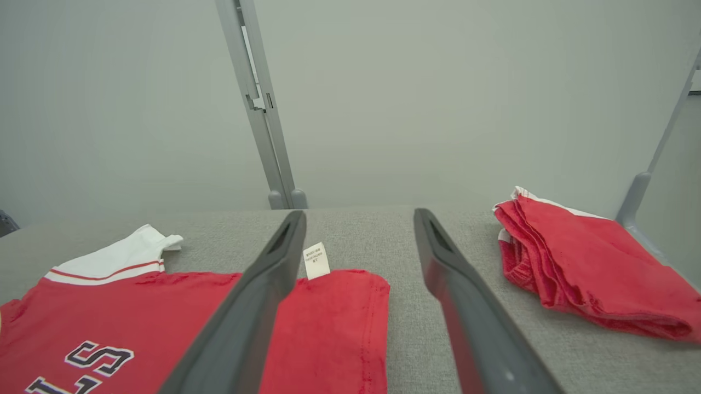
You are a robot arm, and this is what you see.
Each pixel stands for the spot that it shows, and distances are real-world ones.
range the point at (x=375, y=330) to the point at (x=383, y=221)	7.5 inches
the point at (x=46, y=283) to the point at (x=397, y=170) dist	26.0 inches
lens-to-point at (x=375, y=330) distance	8.2 inches
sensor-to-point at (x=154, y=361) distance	8.7 inches
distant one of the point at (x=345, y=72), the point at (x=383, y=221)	The point at (x=345, y=72)
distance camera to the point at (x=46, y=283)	12.3 inches
